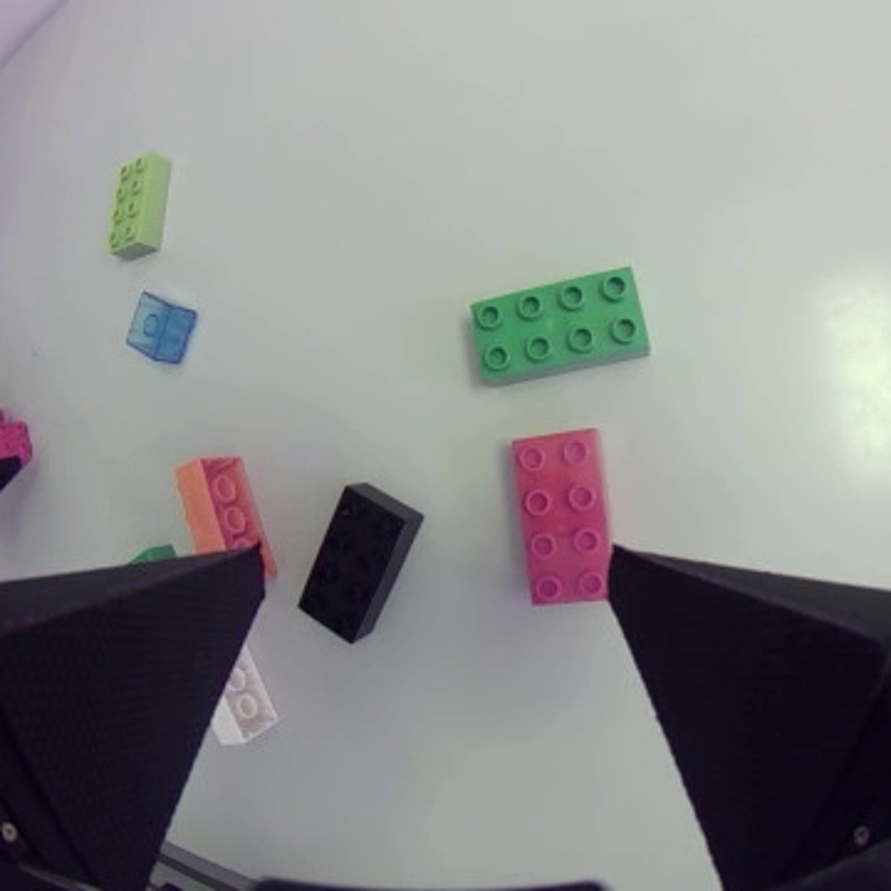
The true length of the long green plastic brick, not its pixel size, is 6.3 cm.
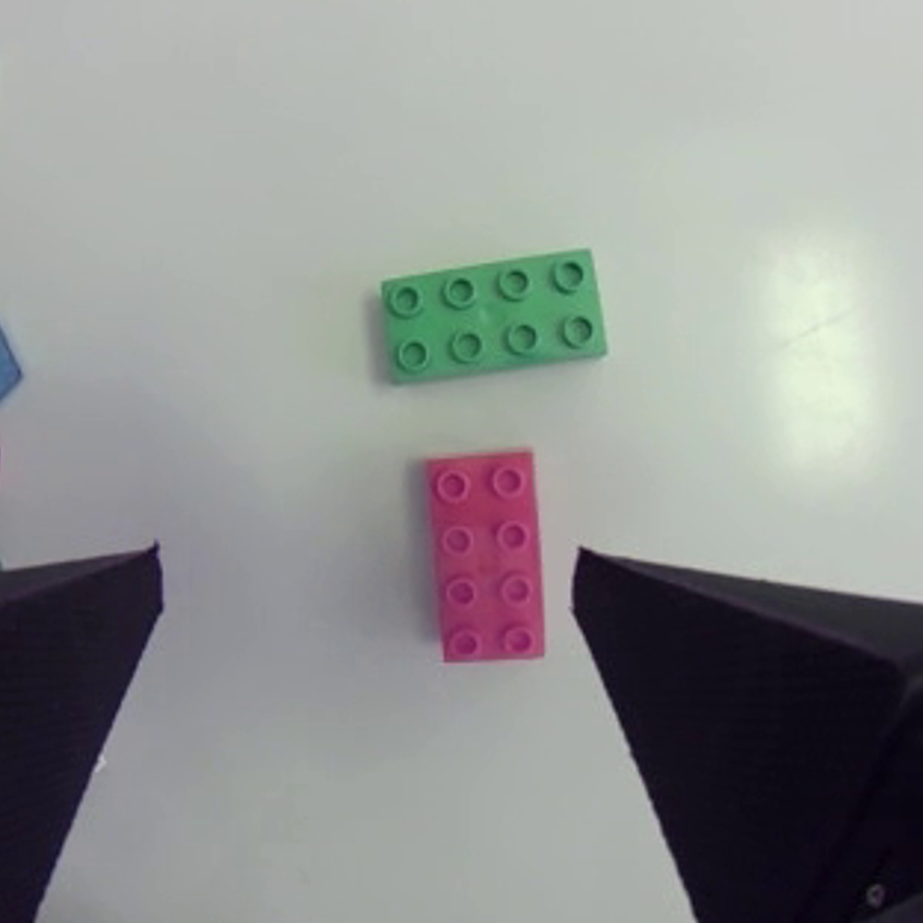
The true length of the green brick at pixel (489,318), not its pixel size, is 6.3 cm.
